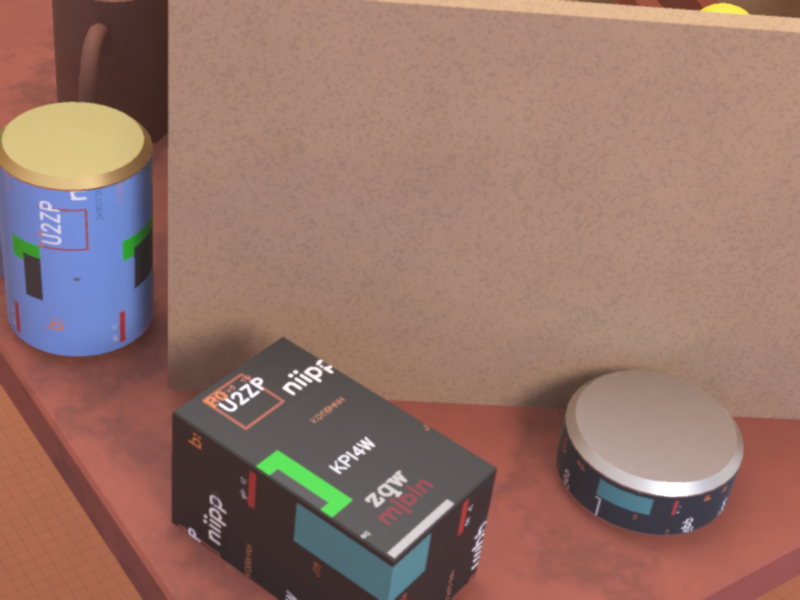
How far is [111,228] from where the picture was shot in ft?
2.230

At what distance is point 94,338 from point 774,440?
0.347 m

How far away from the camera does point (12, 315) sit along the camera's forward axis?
724 millimetres

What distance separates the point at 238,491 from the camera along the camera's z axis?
1.968 feet

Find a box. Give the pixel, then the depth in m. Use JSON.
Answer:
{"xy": [325, 485], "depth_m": 0.580}

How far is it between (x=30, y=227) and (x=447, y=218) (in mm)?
196

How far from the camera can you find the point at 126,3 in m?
0.816

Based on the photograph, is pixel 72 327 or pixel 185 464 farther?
pixel 72 327

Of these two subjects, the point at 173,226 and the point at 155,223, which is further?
the point at 155,223

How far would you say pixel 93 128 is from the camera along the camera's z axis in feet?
2.270

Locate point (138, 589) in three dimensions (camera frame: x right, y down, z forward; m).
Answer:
(-0.118, 0.130, 0.648)

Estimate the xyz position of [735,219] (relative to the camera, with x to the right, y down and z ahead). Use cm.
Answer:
(15.5, -3.7, 66.4)

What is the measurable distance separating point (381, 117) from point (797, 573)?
301 millimetres

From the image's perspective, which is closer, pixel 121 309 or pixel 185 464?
pixel 185 464

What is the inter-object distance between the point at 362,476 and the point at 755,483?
8.87 inches

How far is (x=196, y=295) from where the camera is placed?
679 millimetres

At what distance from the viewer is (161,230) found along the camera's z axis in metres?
0.817

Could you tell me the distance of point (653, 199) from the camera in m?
0.655
